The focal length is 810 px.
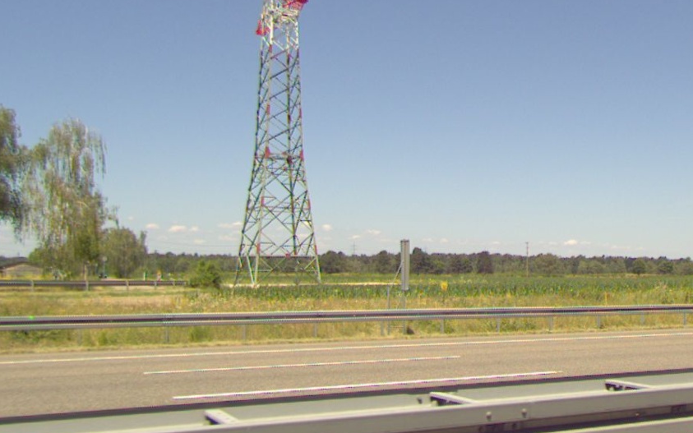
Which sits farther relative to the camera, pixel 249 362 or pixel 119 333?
pixel 119 333

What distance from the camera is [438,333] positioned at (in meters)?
22.2

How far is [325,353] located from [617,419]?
11.9 m

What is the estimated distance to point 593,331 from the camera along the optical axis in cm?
2131

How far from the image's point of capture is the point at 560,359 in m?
13.6

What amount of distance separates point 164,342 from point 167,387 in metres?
9.99

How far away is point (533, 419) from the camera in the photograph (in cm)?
430

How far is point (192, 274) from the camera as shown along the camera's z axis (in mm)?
64869

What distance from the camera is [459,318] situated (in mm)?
26759

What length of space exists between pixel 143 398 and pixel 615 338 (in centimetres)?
1224

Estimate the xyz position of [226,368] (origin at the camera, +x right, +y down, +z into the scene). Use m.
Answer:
(-1.88, 2.39, 13.68)

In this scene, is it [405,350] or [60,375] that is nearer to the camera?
[60,375]

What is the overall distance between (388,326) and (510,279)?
19.6 meters

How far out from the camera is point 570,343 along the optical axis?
17294 mm

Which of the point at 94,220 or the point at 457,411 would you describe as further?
the point at 94,220

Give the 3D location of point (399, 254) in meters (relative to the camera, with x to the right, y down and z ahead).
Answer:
(1.69, 1.14, 25.13)

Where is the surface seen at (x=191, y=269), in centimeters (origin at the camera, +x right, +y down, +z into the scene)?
(-1145, 392, 6503)

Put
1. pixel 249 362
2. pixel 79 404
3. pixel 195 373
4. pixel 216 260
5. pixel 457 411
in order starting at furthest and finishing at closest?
pixel 216 260, pixel 249 362, pixel 195 373, pixel 79 404, pixel 457 411

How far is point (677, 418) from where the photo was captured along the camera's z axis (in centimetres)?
462

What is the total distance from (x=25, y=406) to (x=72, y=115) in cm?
5001

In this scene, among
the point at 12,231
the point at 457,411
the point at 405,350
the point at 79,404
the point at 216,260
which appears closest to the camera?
the point at 457,411

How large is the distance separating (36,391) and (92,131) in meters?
49.4

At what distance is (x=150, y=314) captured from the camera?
70.4 ft
